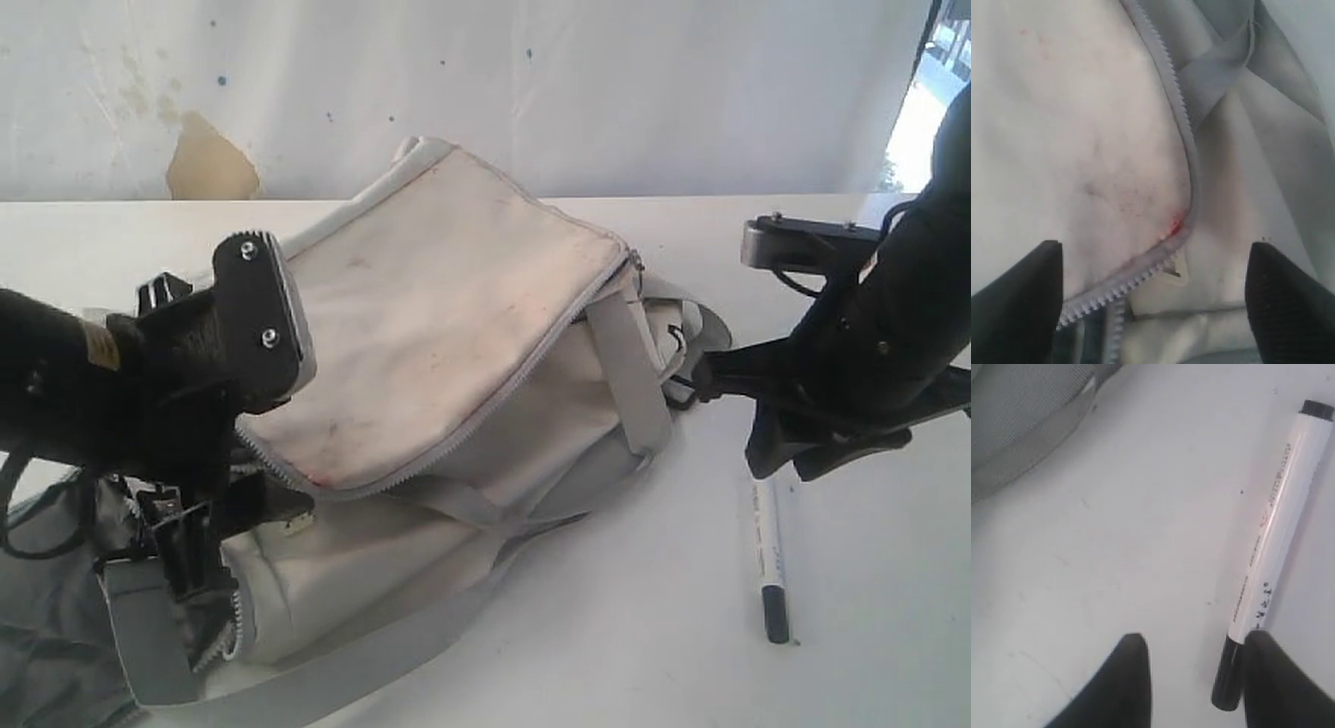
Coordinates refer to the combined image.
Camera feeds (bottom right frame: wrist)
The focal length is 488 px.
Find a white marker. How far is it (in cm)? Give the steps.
Location: (1278, 525)
Edges: (1215, 706), (1319, 402)
Size in the image = √((1319 − 1215)² + (706 − 402)²) = 321 px
Physical size ≈ 14.1 cm
Depth = focal length × physical size ÷ size in the image = 488 × 14.1 ÷ 321 = 21.4 cm
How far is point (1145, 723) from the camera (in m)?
0.112
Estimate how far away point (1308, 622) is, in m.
0.222
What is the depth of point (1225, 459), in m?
0.213
